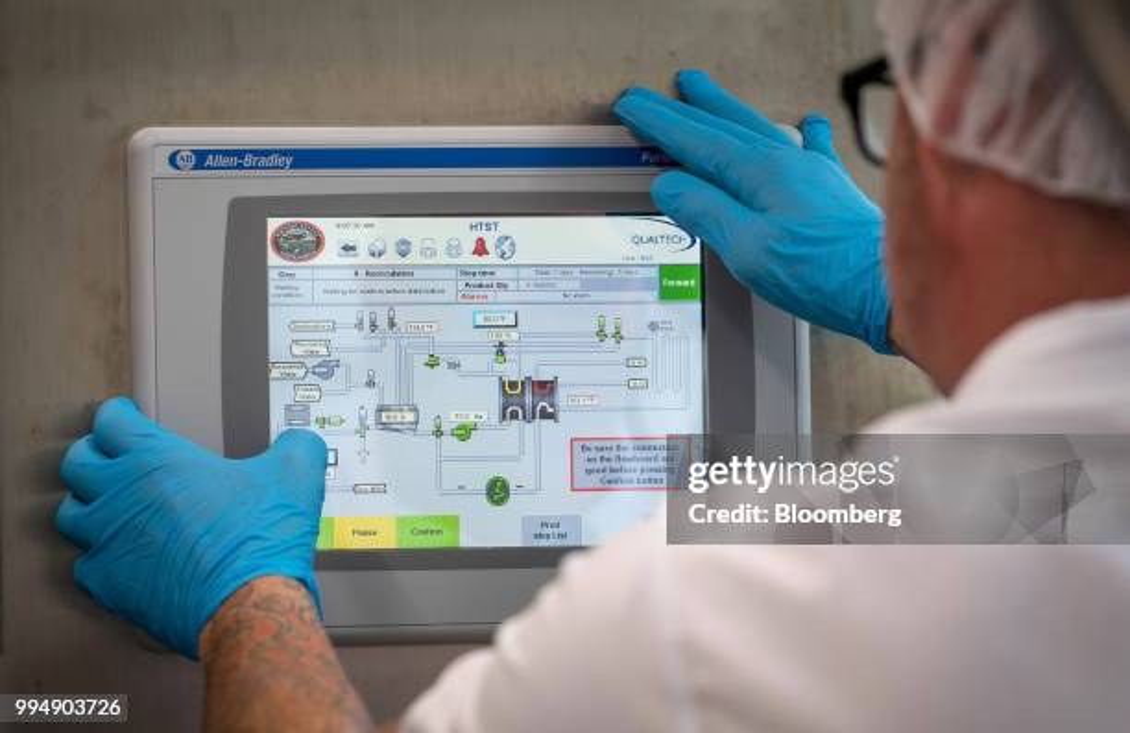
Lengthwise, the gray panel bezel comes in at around twenty-five centimetres.
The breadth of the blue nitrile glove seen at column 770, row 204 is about eight centimetres.
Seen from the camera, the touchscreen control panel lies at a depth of seventy-eight centimetres.
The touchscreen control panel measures twenty-one centimetres across.
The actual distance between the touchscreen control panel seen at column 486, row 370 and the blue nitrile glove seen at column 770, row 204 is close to sixteen centimetres.
